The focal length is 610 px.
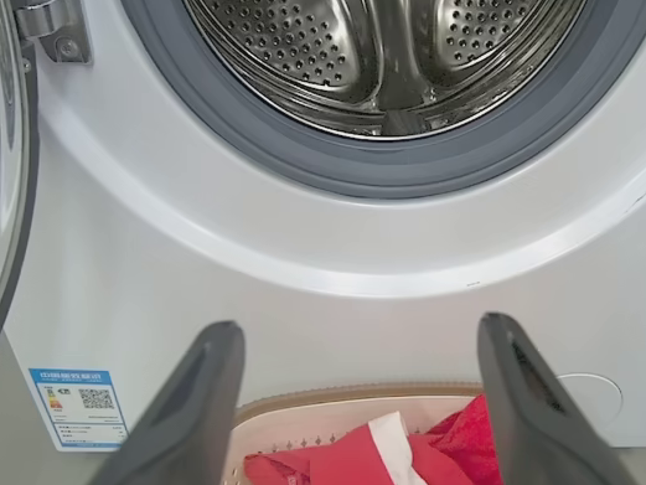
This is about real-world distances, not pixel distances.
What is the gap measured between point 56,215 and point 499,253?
1.027ft

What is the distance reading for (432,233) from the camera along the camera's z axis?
445 mm

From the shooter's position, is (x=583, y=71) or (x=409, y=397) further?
(x=409, y=397)

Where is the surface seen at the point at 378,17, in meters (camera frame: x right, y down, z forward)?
(0.061, -0.244, 0.649)

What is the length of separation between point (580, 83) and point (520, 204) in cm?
9.5

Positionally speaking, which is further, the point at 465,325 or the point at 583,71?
the point at 465,325

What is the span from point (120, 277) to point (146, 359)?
3.40 inches

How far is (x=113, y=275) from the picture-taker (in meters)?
0.449

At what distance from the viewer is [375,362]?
1.651ft

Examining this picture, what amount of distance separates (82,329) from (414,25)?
1.447 ft

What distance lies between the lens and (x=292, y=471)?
1.558 ft

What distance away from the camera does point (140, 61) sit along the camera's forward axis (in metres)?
0.371

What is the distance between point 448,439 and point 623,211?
223 millimetres

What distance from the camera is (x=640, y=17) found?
347 mm

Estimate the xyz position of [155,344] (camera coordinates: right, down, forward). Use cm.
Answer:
(-13.0, 8.0, 49.2)

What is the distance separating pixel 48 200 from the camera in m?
0.411

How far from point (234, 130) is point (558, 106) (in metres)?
0.212

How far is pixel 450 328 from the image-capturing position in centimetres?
48.0

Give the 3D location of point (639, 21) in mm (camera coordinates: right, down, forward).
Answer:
(192, -135, 349)

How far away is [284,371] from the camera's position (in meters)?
0.509
